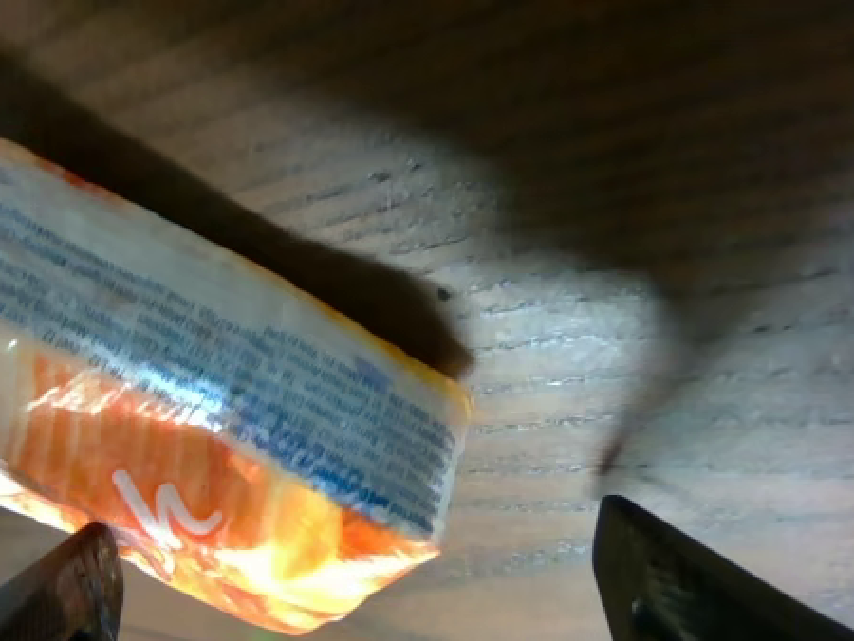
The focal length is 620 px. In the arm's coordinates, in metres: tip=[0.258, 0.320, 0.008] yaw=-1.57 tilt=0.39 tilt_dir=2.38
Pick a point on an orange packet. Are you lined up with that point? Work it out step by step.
Orange packet: pixel (156, 401)
Going straight down, the gripper lands at: (336, 564)
Gap right in the picture ≈ -0.020 m
Gap up in the picture ≈ 0.036 m
Picture right, in the arm's axes = (cos(yaw), sin(yaw)) = (cos(-1.57), sin(-1.57)) = (0.001, -1.000)
Picture up, in the arm's axes = (-sin(yaw), cos(yaw)) = (1.000, 0.001)
Move = gap right * picture right + gap up * picture up = -0.020 * (0.001, -1.000) + 0.036 * (1.000, 0.001) = (0.036, 0.020) m
Goal = tip + move = (0.258, 0.320) + (0.036, 0.020) = (0.294, 0.340) m
Length of the move = sqrt(0.036^2 + 0.020^2) = 0.041 m
Lined up (within 0.02 m)? 0.041 >= 0.02, so no
